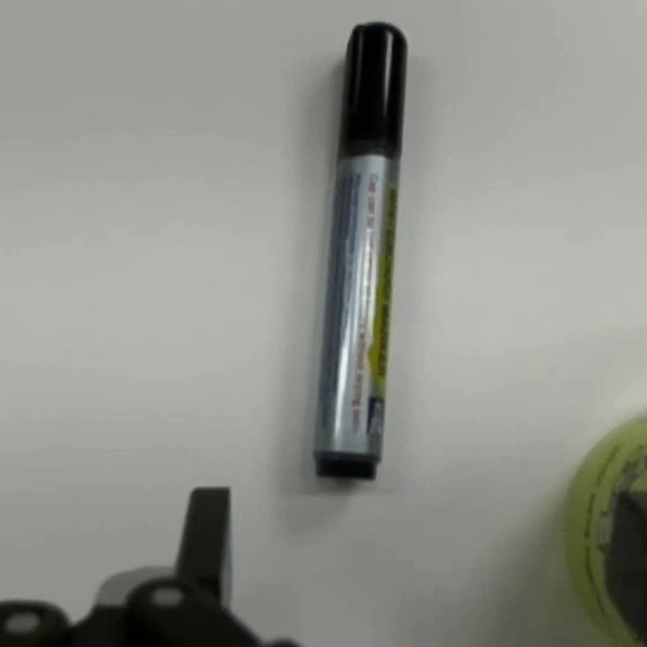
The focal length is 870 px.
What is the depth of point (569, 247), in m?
0.254
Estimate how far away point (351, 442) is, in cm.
23.8
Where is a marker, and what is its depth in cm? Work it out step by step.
Pixel: (360, 280)
Edges: (330, 248), (392, 253)
Apparent size = √((392 − 330)² + (253 − 248)²) = 62 px
Real size ≈ 1.8 cm
Distance from the camera = focal length × real size ÷ apparent size = 870 × 1.8 ÷ 62 = 25.3 cm
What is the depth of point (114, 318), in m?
0.252
